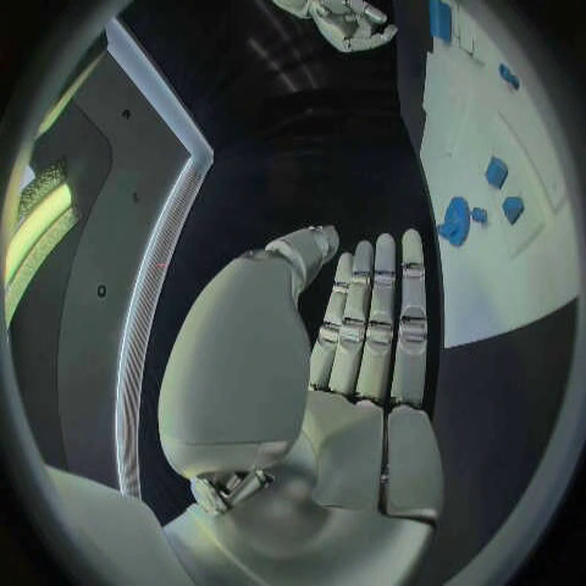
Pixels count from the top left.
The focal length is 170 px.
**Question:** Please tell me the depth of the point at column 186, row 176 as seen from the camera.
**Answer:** Approximately 119.2 centimetres

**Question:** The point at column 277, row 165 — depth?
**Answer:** Approximately 87.5 centimetres

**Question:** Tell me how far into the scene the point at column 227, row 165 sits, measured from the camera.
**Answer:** Approximately 113.3 centimetres

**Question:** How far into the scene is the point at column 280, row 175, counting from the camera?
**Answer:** Approximately 84.5 centimetres

